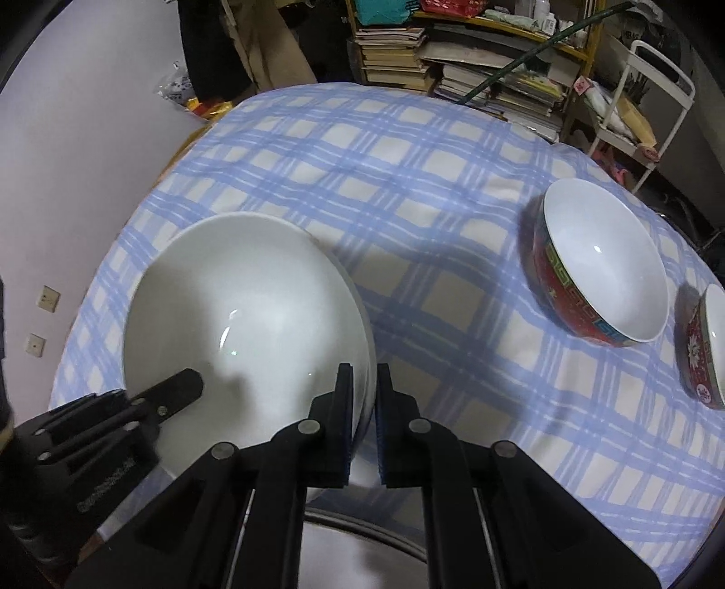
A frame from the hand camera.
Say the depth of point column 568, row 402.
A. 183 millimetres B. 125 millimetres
B.
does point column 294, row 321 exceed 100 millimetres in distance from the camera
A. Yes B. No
A.
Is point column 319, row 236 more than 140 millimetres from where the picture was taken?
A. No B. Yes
B.
